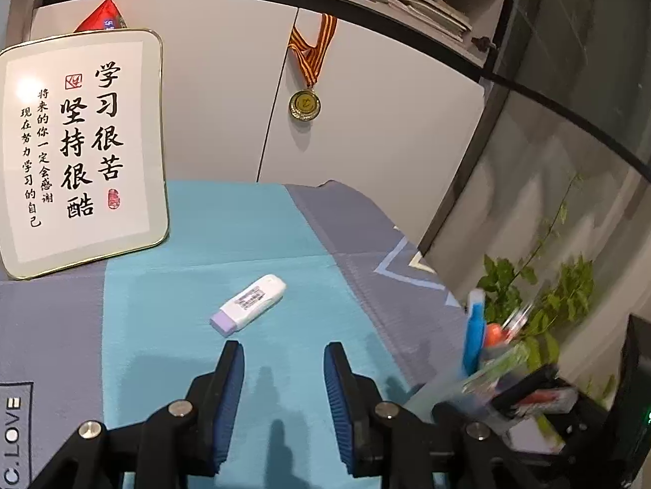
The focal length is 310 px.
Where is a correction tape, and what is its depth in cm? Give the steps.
Position in the image: (248, 305)
Opposite edges: (239, 292), (257, 317)
Apparent size = sqrt((257 - 239)^2 + (317 - 292)^2) = 31 px
True size: about 2.7 cm
Distance = focal length * true size / apparent size = 310 * 2.7 / 31 = 27.0 cm
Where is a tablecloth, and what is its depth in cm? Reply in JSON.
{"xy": [167, 307], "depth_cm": 25.5}
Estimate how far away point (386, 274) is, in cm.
36.8
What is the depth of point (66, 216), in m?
0.237
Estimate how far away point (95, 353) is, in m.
0.202
